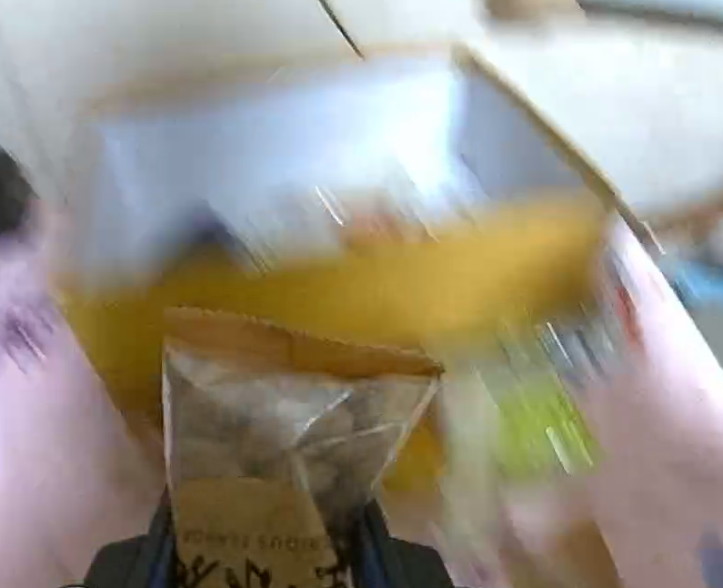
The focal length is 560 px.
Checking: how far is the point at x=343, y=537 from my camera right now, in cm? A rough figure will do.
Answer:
10
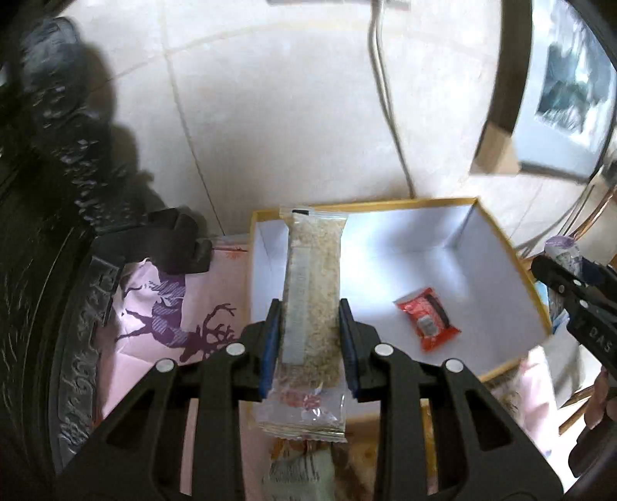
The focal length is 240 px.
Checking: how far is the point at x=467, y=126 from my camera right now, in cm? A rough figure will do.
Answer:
28
